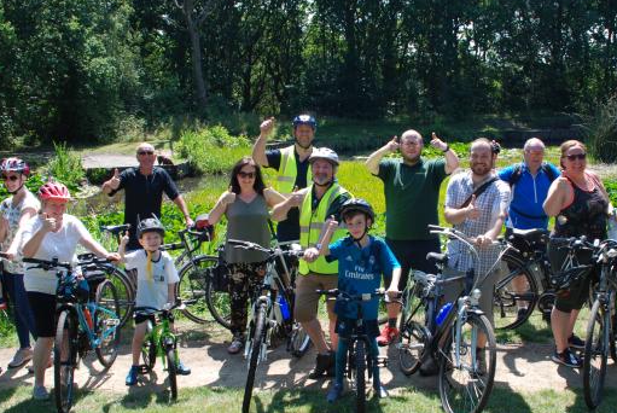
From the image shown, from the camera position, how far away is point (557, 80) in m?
38.3

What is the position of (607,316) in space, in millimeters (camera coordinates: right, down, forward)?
(2194, 811, 5434)

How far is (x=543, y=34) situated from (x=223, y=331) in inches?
1357

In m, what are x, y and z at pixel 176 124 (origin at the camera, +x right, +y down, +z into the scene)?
(-5.17, -3.22, 30.78)

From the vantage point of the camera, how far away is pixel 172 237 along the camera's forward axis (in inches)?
378

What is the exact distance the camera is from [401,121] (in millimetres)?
36378

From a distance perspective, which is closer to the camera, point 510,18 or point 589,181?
point 589,181

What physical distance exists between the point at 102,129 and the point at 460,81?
17598 mm

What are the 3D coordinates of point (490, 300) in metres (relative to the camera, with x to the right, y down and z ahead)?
(1.44, 0.74, 5.94)

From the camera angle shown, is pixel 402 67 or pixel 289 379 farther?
pixel 402 67

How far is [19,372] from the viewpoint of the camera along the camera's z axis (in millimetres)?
6764

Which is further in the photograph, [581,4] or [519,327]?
[581,4]

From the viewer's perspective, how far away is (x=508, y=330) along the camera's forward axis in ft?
23.9

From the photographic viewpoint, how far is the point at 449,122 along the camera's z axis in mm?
35738

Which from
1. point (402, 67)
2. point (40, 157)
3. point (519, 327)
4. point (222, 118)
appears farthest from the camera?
point (402, 67)

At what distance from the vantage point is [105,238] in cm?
925

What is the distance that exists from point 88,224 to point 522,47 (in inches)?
1288

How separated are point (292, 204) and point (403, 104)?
32.3 metres

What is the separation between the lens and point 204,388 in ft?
20.2

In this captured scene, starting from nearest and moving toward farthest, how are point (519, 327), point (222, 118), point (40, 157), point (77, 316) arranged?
point (77, 316), point (519, 327), point (40, 157), point (222, 118)

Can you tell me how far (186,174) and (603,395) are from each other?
17.9m

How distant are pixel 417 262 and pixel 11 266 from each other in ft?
11.2

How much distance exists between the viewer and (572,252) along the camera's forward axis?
6.01 m
